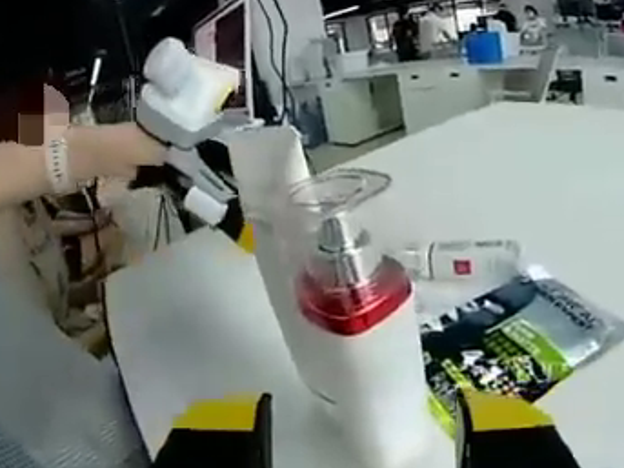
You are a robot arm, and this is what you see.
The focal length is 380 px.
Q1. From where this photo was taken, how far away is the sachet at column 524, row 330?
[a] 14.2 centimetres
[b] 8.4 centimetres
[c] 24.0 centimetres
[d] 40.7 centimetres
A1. [c]

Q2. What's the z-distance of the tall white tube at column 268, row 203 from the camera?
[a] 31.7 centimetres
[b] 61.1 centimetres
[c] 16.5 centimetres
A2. [c]

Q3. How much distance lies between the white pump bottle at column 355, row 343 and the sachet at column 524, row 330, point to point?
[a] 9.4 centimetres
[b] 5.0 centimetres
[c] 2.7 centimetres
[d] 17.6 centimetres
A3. [d]

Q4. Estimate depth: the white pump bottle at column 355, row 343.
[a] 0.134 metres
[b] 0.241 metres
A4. [a]

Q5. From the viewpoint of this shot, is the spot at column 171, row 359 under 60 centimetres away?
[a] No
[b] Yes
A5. [b]

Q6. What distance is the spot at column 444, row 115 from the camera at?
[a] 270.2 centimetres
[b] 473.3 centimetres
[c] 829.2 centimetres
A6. [a]

